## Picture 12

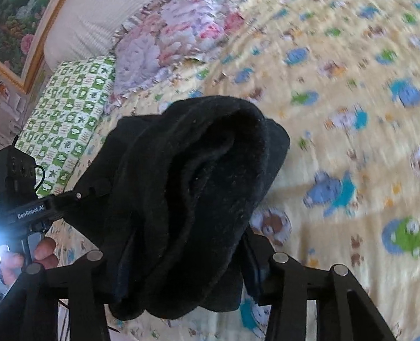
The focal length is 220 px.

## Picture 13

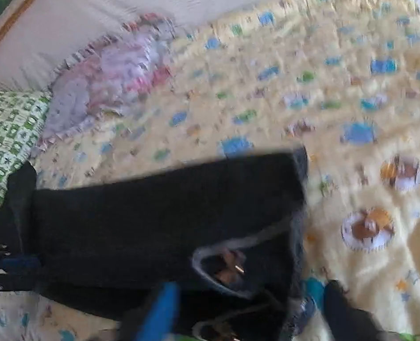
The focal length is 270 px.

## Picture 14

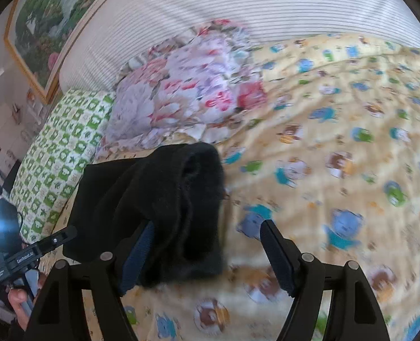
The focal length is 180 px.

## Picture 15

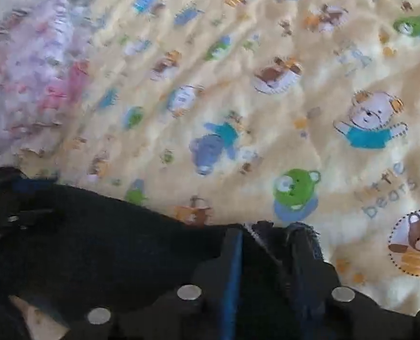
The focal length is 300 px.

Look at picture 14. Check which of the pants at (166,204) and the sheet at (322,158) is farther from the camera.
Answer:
The sheet is further away.
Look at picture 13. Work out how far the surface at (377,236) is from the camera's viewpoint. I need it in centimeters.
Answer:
13.4 centimeters or so.
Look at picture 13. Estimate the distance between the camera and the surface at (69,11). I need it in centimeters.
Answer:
The camera is 61.5 centimeters from the surface at (69,11).
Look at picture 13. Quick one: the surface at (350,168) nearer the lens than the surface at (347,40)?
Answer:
yes
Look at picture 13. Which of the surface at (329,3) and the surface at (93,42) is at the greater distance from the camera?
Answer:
The surface at (93,42), by depth.
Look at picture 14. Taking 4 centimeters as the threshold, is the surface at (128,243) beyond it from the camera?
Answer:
yes
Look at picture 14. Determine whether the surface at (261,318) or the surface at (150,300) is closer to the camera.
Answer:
It's the surface at (261,318).
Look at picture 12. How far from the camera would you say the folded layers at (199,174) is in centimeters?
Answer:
About 9.5 centimeters.
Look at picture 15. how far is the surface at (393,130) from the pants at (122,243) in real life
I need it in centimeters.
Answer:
Best guess: 16.5 centimeters.
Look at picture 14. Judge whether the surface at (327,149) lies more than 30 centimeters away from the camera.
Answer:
no
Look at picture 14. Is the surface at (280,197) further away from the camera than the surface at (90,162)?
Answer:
no
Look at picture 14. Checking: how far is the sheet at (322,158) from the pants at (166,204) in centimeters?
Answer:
roughly 14.6 centimeters
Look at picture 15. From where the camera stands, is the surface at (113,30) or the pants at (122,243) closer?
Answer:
That would be the pants at (122,243).
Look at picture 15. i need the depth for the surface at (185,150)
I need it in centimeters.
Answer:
About 19.7 centimeters from the camera.
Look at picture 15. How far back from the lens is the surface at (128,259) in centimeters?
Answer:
It's about 16.9 centimeters away.
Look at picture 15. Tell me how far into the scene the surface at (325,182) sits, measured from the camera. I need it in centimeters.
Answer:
Approximately 13.4 centimeters.
